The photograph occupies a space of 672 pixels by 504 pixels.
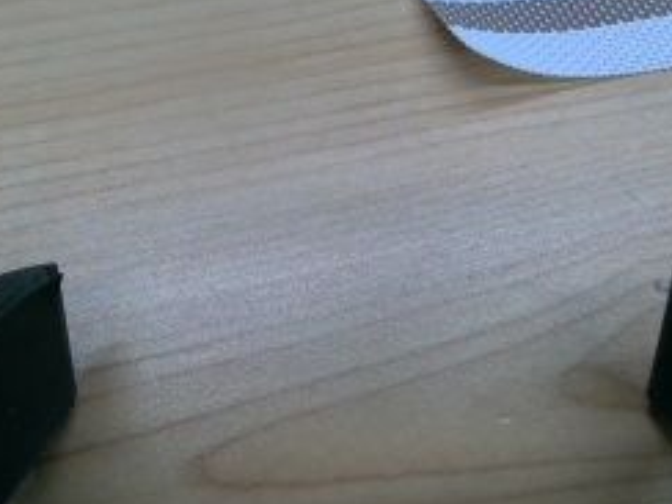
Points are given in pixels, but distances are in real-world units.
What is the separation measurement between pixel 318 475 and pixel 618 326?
57 millimetres

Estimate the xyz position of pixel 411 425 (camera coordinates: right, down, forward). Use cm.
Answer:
(1.2, 2.7, 9.5)

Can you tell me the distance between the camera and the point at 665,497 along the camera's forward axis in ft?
0.304

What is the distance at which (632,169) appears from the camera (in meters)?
0.119

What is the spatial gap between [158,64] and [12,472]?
87mm

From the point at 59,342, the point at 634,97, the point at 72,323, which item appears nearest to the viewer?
the point at 59,342

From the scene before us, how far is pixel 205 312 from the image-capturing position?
0.333 ft

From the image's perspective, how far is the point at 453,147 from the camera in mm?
120

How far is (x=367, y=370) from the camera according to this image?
0.099 metres

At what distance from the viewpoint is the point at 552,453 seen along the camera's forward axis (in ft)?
0.310

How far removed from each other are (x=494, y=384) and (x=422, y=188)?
0.038 metres

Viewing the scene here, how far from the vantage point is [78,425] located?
0.302 ft

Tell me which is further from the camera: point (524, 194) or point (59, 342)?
point (524, 194)

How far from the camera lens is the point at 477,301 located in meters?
0.105

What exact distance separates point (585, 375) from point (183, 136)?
8.5 cm

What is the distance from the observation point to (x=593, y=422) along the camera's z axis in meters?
0.097

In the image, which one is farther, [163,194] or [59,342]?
[163,194]

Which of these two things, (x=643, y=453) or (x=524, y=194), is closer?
(x=643, y=453)

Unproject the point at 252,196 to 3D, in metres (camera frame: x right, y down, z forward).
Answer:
(-0.016, -0.010, 0.112)

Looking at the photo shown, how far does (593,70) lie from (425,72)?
1.39 inches

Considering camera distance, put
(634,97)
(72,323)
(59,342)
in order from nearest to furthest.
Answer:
(59,342), (72,323), (634,97)

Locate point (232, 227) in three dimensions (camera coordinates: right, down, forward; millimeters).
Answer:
(-19, -5, 109)

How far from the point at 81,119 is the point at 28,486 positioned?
7.0 cm
